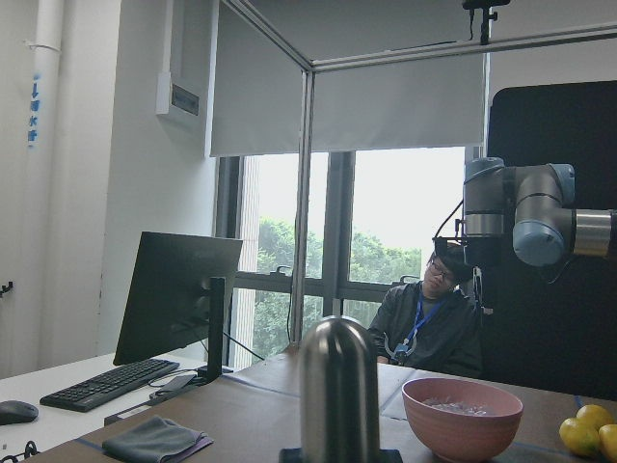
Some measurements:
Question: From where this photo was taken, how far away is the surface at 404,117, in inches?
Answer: approximately 99.4 in

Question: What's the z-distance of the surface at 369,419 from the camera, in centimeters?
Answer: approximately 12.5 cm

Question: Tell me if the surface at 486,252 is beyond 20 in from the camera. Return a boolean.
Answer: true

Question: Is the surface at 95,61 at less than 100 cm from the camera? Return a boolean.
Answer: false

